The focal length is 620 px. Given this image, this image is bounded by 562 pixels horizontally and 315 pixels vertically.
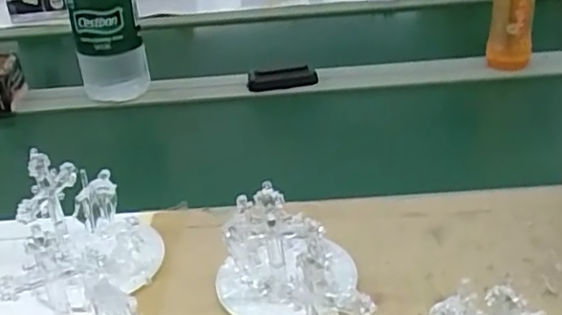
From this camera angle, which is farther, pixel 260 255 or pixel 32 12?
pixel 32 12

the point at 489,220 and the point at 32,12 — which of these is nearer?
the point at 489,220

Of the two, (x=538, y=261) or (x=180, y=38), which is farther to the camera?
(x=180, y=38)

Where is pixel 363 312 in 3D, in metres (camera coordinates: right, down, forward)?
(0.059, 0.111, 0.443)

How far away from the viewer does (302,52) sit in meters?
1.296

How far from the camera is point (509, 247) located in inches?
23.75

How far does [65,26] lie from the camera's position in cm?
133.0

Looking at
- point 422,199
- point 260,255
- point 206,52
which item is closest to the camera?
point 260,255

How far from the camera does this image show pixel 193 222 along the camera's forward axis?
0.679 metres

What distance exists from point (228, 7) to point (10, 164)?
1.976 feet

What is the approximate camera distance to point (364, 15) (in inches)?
49.66

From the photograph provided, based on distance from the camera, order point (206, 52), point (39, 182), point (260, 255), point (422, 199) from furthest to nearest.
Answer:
1. point (206, 52)
2. point (422, 199)
3. point (39, 182)
4. point (260, 255)

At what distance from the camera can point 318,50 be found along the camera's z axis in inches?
51.03

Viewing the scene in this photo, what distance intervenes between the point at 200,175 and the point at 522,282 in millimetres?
576

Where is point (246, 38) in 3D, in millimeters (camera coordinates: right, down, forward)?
(-71, -242, 1266)

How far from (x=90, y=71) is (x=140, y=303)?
0.492 metres

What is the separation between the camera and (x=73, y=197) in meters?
0.648

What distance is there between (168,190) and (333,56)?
0.490 m

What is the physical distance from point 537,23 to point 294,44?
503mm

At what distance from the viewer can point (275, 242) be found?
0.524 metres

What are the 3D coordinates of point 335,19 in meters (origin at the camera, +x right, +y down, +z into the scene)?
(0.108, -0.278, 1.255)

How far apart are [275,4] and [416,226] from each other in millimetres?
780

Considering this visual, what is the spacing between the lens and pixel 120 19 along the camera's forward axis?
897 mm
